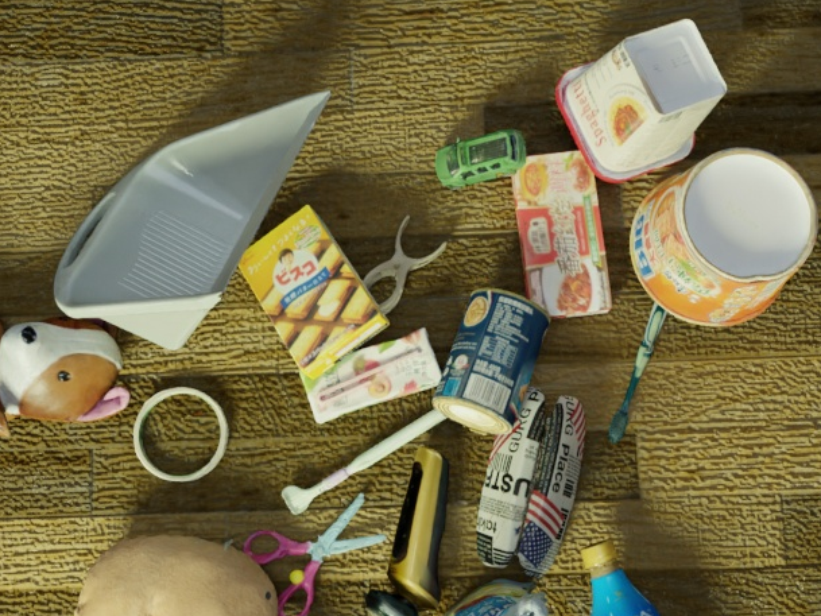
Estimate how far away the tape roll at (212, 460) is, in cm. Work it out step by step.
Edges: (132, 434), (229, 434)
Physical span parallel to the image plane ≈ 8.9 cm
Span in pixels = 229 - 132 = 97 px
Focal length ≈ 1240 px
Depth = focal length · physical span / span in pixels = 1240 · 8.9 / 97 = 113.8 cm
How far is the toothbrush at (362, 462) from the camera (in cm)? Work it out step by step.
Edges: (284, 503), (445, 418)
Physical span parallel to the image plane ≈ 16.5 cm
Span in pixels = √((445 - 284)² + (503 - 418)²) = 182 px
Depth = focal length · physical span / span in pixels = 1240 · 16.5 / 182 = 112.4 cm
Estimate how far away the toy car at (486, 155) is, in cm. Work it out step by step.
Edges: (435, 169), (526, 148)
Physical span parallel to the image plane ≈ 8.6 cm
Span in pixels = √((526 - 435)² + (169 - 148)²) = 93 px
Depth = focal length · physical span / span in pixels = 1240 · 8.6 / 93 = 114.7 cm
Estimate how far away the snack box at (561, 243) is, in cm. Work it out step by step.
Edges: (550, 153), (572, 316)
Physical span parallel to the image plane ≈ 15.2 cm
Span in pixels = √((572 - 550)² + (316 - 153)²) = 164 px
Depth = focal length · physical span / span in pixels = 1240 · 15.2 / 164 = 114.9 cm
